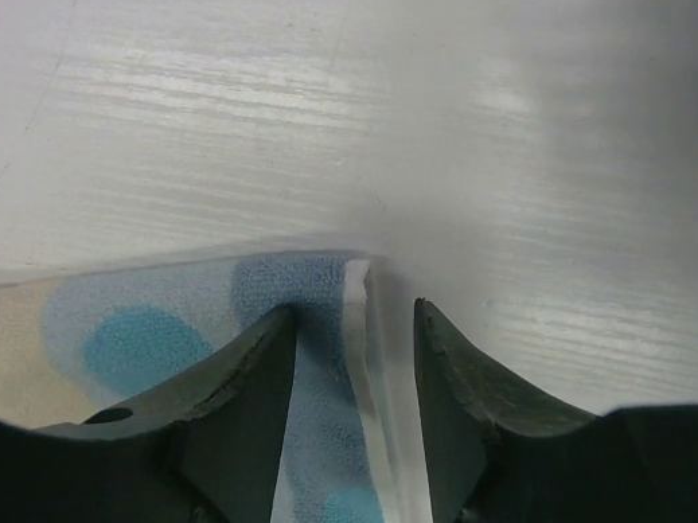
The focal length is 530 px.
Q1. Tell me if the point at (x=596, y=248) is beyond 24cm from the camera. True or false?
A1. false

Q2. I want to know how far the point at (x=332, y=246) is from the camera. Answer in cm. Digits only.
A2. 16.1

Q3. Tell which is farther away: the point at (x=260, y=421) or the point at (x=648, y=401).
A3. point at (x=648, y=401)

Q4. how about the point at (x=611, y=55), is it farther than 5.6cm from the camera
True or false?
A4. true

